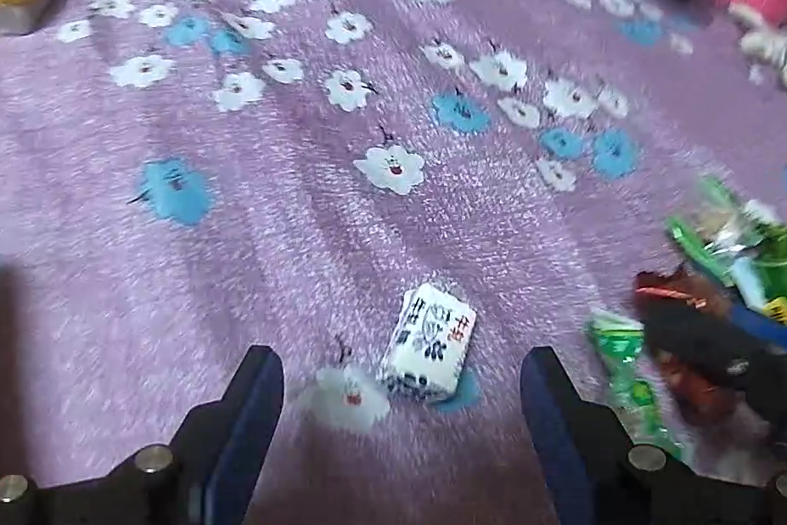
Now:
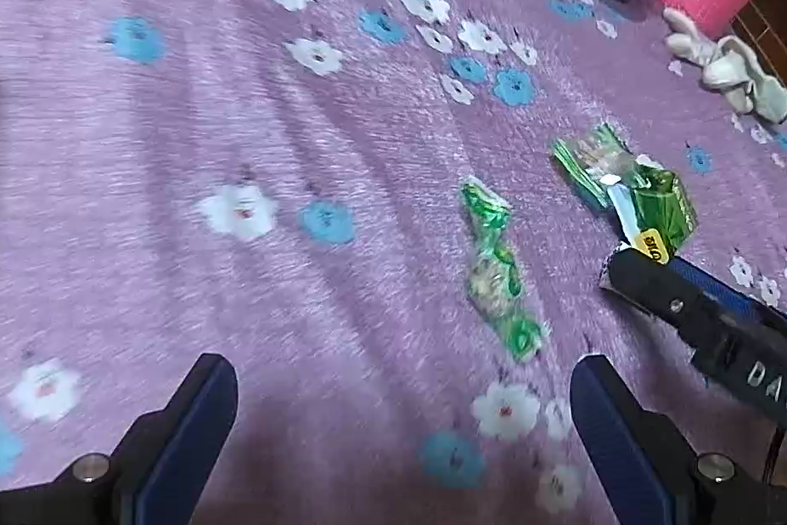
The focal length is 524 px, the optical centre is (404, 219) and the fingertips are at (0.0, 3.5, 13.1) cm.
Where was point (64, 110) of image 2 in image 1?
[108, 299]
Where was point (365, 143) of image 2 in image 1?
[470, 274]
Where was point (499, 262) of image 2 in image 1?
[638, 405]
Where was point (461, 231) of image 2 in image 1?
[592, 358]
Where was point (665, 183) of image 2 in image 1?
[782, 242]
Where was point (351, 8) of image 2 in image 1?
[419, 95]
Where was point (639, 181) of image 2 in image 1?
[757, 242]
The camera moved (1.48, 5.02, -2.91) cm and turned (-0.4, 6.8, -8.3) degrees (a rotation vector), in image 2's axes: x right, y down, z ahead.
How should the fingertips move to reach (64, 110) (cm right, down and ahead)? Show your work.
In image 1: (108, 299)
Lens distortion: too large to triangulate
Estimated depth ≈ 16.3 cm
Right of the camera ≈ -12.8 cm
Down from the camera ≈ -4.1 cm
From the fingertips = (right, down, depth) − fingertips = (-12.8, -4.1, 16.3) − (0.0, 3.5, 13.1) = (-12.8, -7.6, 3.2) cm
Between the fingers? no
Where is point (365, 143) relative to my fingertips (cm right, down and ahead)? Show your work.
In image 1: (470, 274)
Lens distortion: small
With the camera's turn undone = (470, 274) rotated by (0.4, -6.8, 8.3) degrees = (399, 274)
Parallax in y = 274 − 143 = 131 px
Pixels from centre = 274 − 219 = 55 px
Depth = (focal length × move down − pixels from centre × move ahead) / parallax = (524 × 5.02 − 55 × (-2.91)) / 131 = (2630.48 − (-160.05)) / 131 = 2790.53 / 131 = 21.3 cm
Right of the camera = (x − centre x) × depth / focal length = (365 − 404) × 21.3 / 524 = -1.6 cm
Down from the camera = (y − centre y) × depth / focal length = (143 − 219) × 21.3 / 524 = -3.1 cm
From the fingertips = (right, down, depth) − fingertips = (-1.6, -3.1, 21.3) − (0.0, 3.5, 13.1) = (-1.6, -6.6, 8.2) cm
Between the fingers? no
